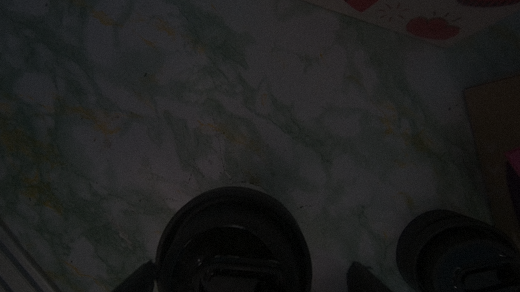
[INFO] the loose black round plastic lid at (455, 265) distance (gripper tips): 6.7 in
